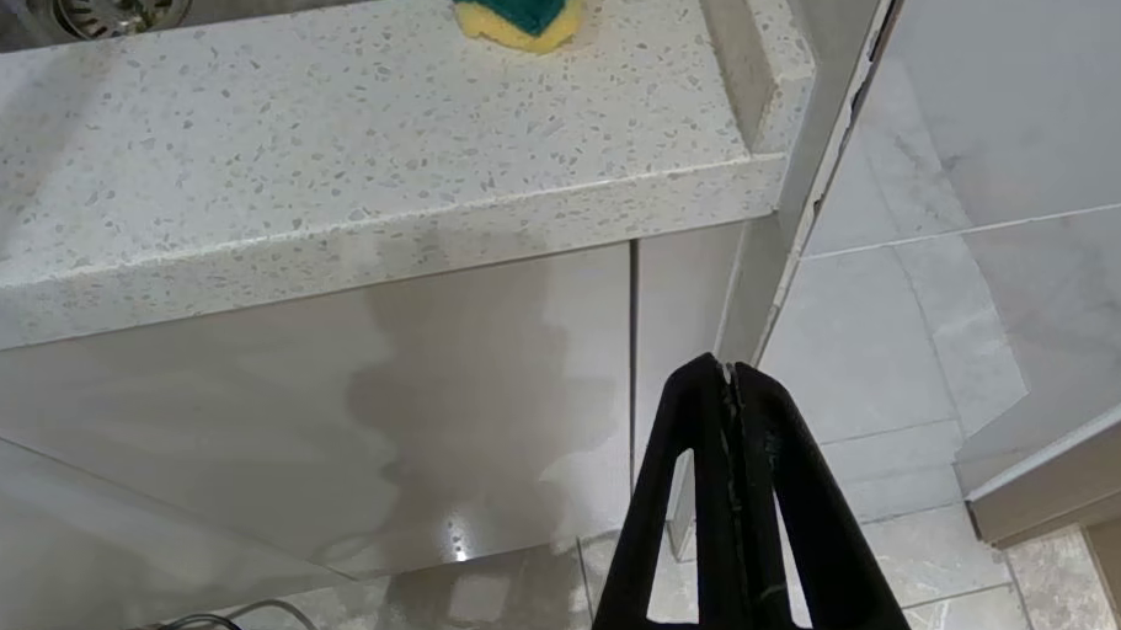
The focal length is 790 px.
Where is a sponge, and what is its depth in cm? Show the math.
Pixel: (534, 15)
Edges: (455, 14), (580, 14)
Span in pixels = 580 - 455 = 125 px
Actual span: about 4.5 cm
Distance = focal length * actual span / span in pixels = 790 * 4.5 / 125 = 28.4 cm
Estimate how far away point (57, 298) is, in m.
0.27
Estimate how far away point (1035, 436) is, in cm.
75.9
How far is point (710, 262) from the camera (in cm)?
37.8
